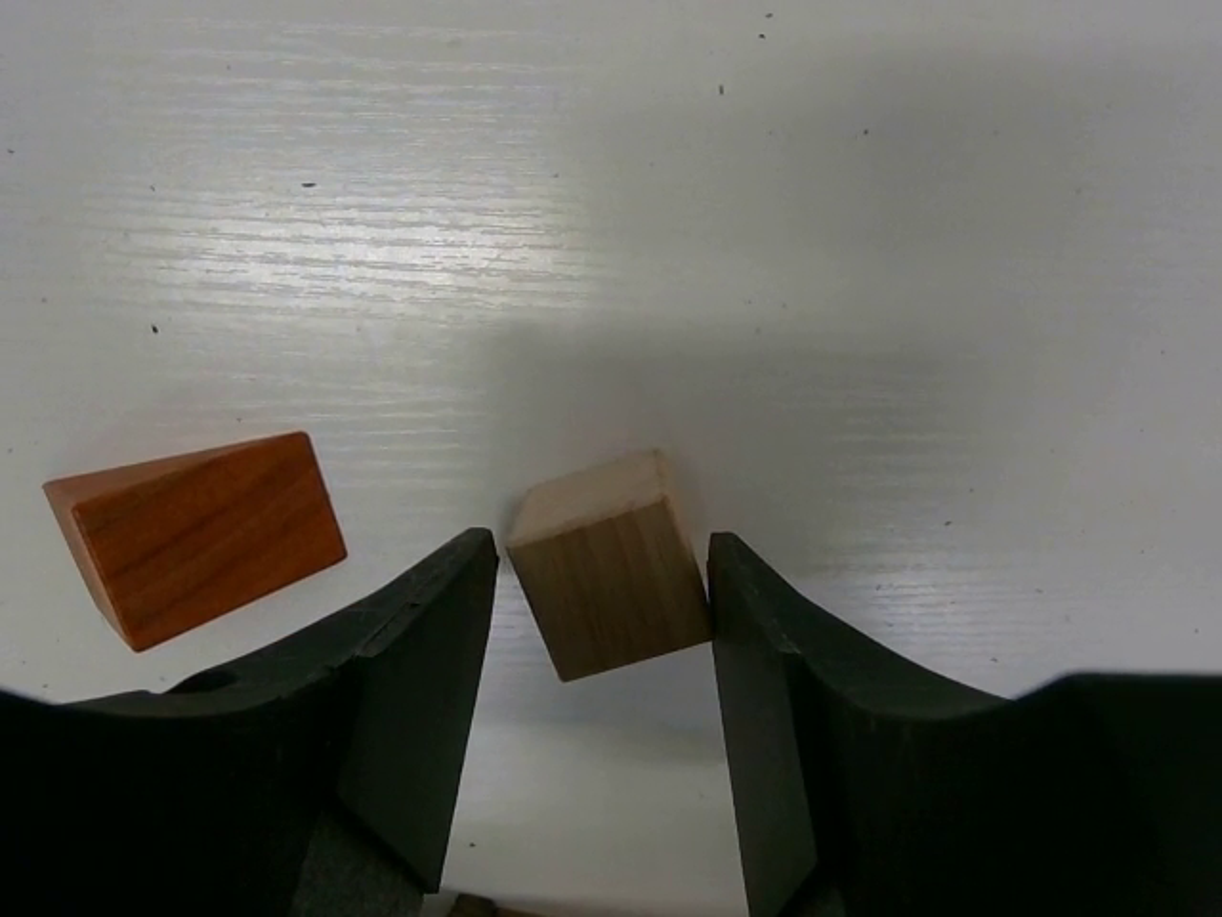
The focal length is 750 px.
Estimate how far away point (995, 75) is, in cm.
13.4
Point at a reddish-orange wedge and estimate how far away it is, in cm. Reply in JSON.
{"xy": [195, 535], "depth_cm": 14.0}
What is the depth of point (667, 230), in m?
0.142
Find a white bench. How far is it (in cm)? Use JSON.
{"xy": [802, 230], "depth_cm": 14.2}
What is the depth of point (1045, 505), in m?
0.157
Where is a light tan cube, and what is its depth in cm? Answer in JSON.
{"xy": [611, 574], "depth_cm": 13.3}
